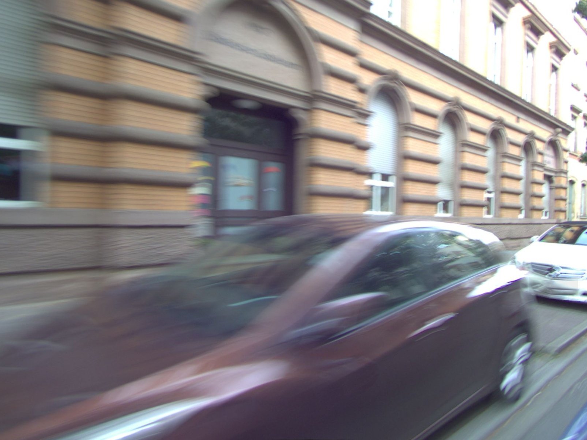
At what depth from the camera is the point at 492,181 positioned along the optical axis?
13.7m

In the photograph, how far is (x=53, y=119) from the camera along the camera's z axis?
4983mm

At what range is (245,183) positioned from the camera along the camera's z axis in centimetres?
752

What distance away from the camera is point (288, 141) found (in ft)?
26.5

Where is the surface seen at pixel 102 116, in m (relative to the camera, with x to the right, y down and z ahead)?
(-2.75, -1.44, 5.38)

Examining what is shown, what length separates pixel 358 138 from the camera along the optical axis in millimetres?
8565

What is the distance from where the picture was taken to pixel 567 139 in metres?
17.9

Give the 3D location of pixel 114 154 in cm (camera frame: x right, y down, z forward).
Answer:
(-261, -93, 546)

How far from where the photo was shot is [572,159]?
18.7 m

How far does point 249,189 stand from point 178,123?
7.27ft

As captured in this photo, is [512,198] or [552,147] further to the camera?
[552,147]

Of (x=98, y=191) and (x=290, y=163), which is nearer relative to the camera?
(x=98, y=191)

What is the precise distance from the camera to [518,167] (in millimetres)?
14366

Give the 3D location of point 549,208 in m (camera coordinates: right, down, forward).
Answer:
(13.04, -0.56, 17.93)

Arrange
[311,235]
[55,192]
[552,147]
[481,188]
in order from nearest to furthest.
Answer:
1. [311,235]
2. [55,192]
3. [481,188]
4. [552,147]

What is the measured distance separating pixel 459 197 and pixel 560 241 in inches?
204

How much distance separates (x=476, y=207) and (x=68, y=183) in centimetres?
1176

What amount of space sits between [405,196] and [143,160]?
681cm

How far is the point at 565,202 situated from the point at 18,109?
2197 cm

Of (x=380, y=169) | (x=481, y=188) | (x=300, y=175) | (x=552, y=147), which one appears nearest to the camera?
(x=300, y=175)

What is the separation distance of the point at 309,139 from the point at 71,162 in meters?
4.32

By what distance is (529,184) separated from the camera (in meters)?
15.7

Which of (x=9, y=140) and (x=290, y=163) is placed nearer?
(x=9, y=140)
